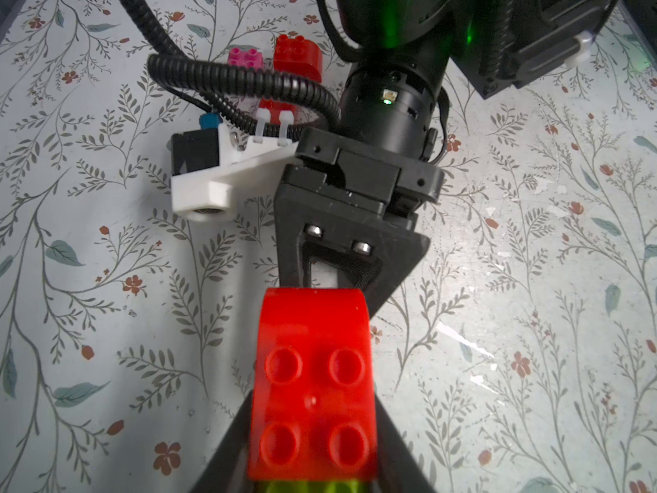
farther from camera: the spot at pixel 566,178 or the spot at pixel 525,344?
the spot at pixel 566,178
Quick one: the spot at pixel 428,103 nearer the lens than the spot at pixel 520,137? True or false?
true
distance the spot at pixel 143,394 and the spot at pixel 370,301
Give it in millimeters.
about 154 millimetres
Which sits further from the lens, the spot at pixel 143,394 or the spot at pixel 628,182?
the spot at pixel 628,182
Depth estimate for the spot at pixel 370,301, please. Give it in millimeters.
about 152 millimetres
